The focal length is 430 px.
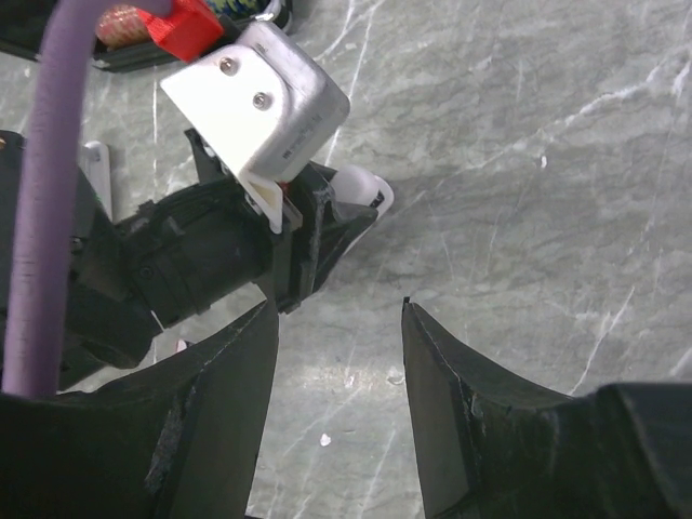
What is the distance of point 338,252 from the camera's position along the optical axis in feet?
0.930

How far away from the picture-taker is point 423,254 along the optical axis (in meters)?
0.315

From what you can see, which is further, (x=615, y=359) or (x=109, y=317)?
(x=615, y=359)

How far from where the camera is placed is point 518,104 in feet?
0.971

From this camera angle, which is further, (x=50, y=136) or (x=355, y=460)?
(x=355, y=460)

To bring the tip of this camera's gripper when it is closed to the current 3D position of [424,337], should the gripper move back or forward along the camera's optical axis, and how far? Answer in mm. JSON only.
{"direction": "back", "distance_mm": 43}

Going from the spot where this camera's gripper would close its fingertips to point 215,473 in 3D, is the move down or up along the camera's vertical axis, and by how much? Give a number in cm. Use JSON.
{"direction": "down", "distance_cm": 2.4}

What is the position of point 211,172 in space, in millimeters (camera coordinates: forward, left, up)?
(210, 71, 42)

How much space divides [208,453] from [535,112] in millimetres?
296

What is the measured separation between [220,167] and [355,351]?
0.185 metres

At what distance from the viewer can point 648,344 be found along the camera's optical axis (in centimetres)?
26.7

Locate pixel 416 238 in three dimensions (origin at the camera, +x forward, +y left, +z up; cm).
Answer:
(31.7, -4.7, 1.4)

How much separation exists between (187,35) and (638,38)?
0.283 metres

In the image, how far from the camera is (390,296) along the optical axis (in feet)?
1.057

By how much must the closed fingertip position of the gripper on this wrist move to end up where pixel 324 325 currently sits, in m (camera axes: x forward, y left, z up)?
(0.190, 0.018, -0.036)

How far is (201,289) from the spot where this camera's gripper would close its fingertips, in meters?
0.081

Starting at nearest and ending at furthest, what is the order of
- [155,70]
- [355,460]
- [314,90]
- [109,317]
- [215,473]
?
1. [215,473]
2. [314,90]
3. [109,317]
4. [355,460]
5. [155,70]

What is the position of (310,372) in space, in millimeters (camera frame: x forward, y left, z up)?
(342, 35, -93)

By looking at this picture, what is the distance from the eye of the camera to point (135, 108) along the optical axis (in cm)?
41.1

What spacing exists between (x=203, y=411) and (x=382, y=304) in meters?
0.253

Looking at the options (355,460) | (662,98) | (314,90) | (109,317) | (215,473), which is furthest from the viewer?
(355,460)

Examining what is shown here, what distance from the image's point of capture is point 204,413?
7.7 centimetres

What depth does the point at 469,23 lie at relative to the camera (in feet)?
1.011

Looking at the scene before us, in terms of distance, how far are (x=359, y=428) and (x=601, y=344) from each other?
182 millimetres

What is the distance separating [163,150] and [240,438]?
0.364 m

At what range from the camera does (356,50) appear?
13.27 inches

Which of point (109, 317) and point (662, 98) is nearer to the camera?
point (109, 317)
